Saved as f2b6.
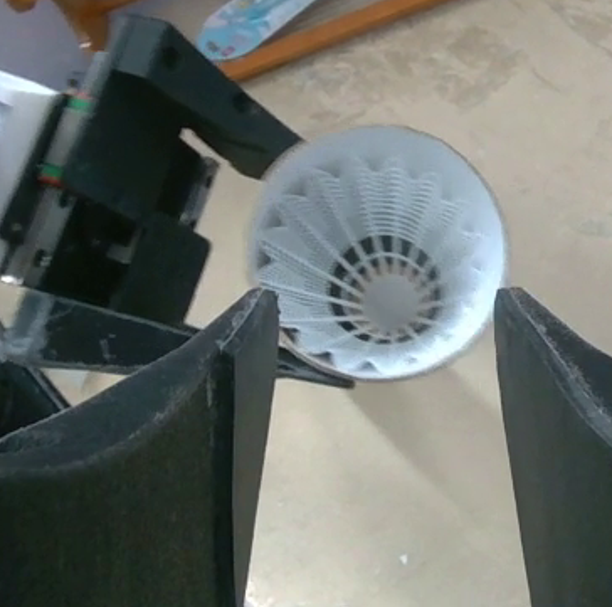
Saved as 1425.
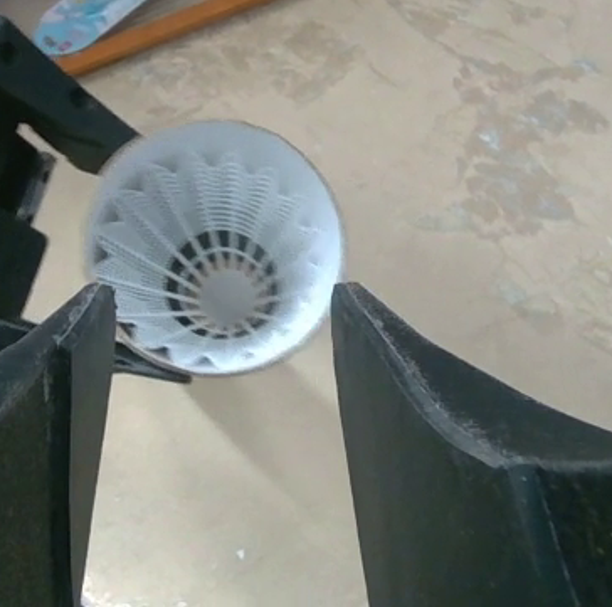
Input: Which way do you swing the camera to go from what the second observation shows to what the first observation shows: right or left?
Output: left
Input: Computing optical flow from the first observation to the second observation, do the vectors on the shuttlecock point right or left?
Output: left
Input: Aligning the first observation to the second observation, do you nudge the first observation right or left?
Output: left
